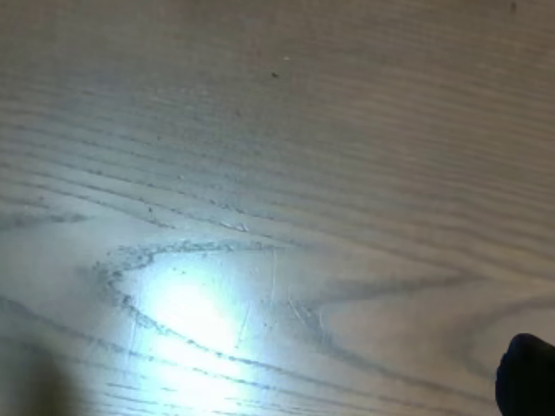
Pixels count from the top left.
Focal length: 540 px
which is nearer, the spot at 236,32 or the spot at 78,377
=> The closer one is the spot at 236,32.
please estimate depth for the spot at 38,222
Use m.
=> It's roughly 0.273 m from the lens.
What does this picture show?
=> A close view of a scratched brown wood-grain surface with a bright glare at the lower left and a black shape at the lower right edge.
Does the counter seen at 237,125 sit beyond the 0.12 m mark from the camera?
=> Yes
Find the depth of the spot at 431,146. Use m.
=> The spot at 431,146 sits about 0.288 m away.
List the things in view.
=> wood-grain surface, light reflection, black object at the edge
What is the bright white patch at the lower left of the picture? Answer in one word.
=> Reflection
